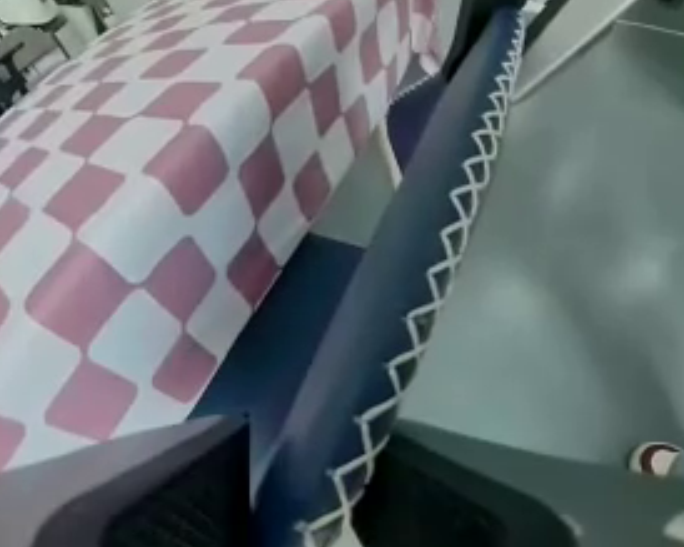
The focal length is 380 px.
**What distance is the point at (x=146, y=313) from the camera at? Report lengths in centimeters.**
approximately 29.9cm

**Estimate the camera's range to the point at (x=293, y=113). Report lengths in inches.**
approximately 15.2in

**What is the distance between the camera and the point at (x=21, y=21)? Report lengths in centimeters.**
approximately 166.8cm

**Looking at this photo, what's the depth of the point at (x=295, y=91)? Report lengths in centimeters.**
approximately 37.5cm

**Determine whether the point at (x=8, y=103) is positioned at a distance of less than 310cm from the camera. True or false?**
true

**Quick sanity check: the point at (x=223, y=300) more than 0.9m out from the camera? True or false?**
false

